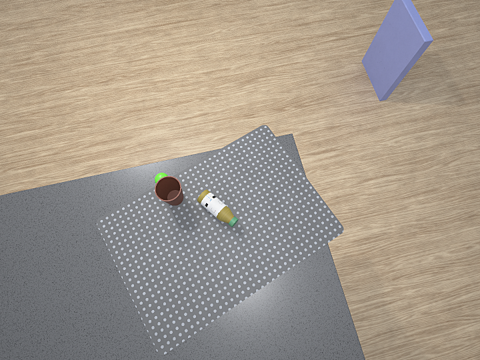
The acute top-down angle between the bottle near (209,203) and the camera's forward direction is 48 deg.
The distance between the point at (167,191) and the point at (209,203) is 0.14 metres.
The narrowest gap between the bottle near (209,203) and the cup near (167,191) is 0.04 metres.
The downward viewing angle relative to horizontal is 71 deg.
